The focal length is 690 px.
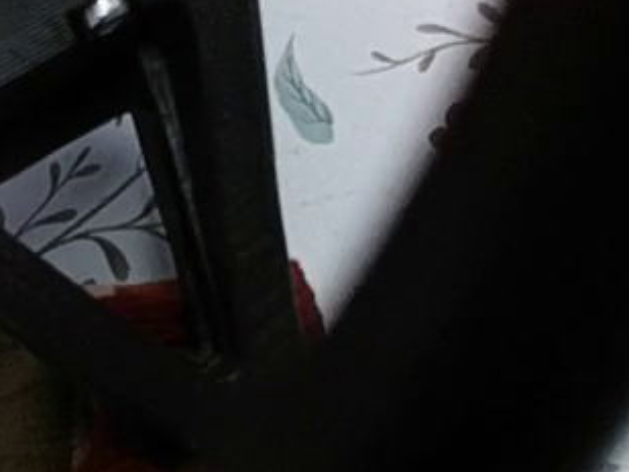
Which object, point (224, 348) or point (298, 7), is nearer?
point (224, 348)

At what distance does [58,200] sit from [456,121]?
8.8 cm

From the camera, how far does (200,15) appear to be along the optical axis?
0.260ft

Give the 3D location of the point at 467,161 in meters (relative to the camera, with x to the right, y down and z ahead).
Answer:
(0.031, -0.015, 0.138)

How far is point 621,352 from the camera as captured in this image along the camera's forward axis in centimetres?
11.6

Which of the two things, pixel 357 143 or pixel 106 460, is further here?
pixel 357 143

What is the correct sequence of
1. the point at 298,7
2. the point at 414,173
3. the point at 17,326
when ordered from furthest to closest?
1. the point at 298,7
2. the point at 414,173
3. the point at 17,326

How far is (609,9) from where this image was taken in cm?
15.2

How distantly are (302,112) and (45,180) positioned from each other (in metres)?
0.060

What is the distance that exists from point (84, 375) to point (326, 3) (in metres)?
0.116

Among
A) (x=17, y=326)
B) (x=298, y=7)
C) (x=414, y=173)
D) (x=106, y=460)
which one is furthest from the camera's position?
(x=298, y=7)

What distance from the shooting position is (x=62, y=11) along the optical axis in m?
0.070

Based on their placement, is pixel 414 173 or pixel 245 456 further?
pixel 414 173

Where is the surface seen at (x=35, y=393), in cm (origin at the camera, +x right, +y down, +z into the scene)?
(-4.7, 2.7, 10.9)

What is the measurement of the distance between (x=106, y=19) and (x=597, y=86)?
0.111 metres

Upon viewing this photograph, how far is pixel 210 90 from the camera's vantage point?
0.082m

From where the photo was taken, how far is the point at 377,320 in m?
0.125

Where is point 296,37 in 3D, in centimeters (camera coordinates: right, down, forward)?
(-0.4, -4.7, 15.9)

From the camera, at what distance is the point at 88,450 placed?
98 millimetres

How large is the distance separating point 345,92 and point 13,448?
99mm

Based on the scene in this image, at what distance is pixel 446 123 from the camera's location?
0.468 feet

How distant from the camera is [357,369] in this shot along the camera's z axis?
0.121m
